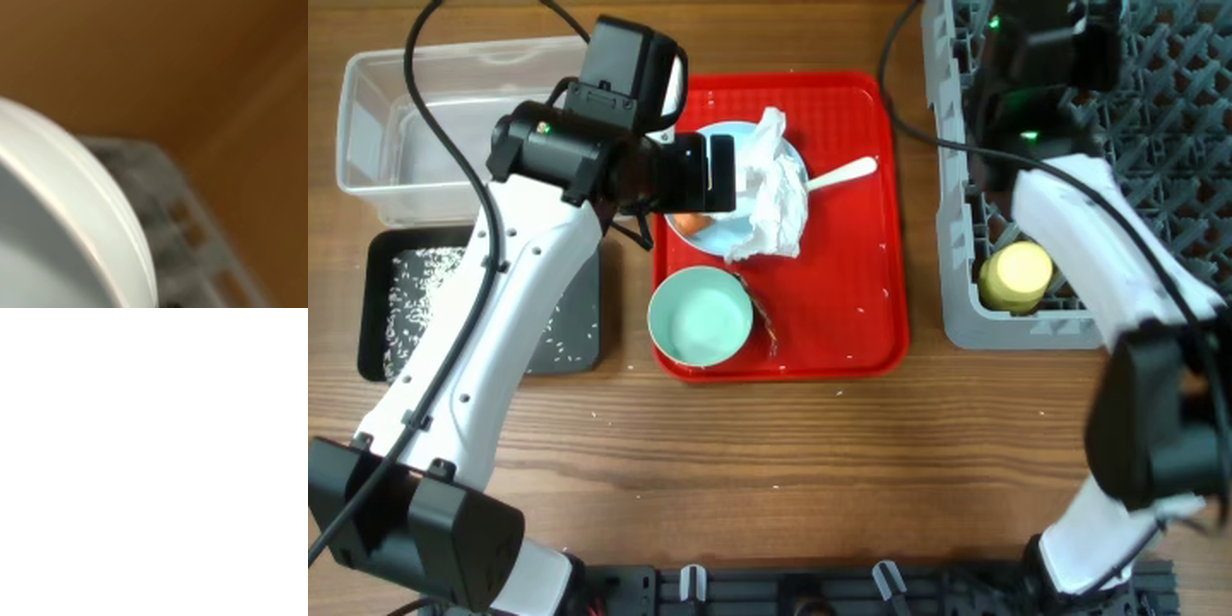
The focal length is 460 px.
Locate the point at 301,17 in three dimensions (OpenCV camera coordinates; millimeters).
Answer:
(166, -154, 513)

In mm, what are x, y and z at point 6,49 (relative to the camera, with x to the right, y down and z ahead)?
(-108, -76, 330)

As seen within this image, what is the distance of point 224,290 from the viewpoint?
0.483 metres

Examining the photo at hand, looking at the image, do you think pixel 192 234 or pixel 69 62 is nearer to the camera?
pixel 69 62

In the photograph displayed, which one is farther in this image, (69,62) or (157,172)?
(157,172)

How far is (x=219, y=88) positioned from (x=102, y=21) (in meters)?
0.223

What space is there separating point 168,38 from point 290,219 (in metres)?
0.266

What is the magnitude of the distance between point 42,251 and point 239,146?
47.9 cm

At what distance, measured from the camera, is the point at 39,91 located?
0.385m

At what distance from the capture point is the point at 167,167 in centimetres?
55.1

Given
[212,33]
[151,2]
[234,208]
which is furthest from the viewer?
[234,208]

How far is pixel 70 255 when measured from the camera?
12.7 cm

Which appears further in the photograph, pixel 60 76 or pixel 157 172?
pixel 157 172

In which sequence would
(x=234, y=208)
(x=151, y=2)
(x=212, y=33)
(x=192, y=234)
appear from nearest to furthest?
(x=151, y=2)
(x=212, y=33)
(x=192, y=234)
(x=234, y=208)

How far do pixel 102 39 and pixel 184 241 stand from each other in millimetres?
241

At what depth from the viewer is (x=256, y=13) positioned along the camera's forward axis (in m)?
0.465

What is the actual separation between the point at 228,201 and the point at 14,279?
48.0 centimetres

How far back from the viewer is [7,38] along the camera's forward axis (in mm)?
324

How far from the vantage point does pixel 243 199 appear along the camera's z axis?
57.9cm

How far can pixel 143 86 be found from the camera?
0.463 meters

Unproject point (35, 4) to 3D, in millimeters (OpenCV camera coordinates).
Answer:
(-82, -103, 314)

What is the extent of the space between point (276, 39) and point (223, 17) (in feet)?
0.369

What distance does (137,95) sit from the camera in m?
0.471
